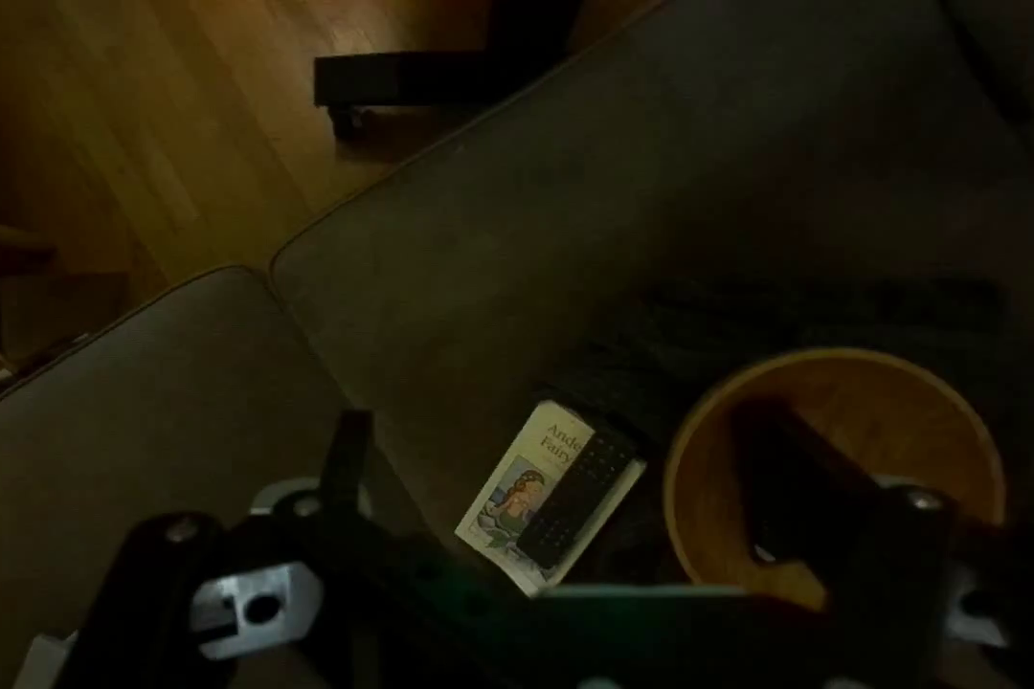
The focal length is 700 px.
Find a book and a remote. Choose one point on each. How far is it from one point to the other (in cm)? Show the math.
Book: pixel (555, 431), depth ≈ 73.9 cm
Remote: pixel (580, 498), depth ≈ 72.4 cm
Difference in the image plane ≈ 7.1 cm
Depth difference = 73.9 − 72.4 = 1.5 cm
Total distance = √(difference in the image plane² + depth difference²) = √(7.1² + 1.5²) = 7.3 cm
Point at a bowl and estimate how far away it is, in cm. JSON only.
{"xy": [833, 356], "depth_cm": 62.3}
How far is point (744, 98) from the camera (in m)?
0.758
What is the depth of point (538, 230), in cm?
77.7
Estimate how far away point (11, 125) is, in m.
1.268
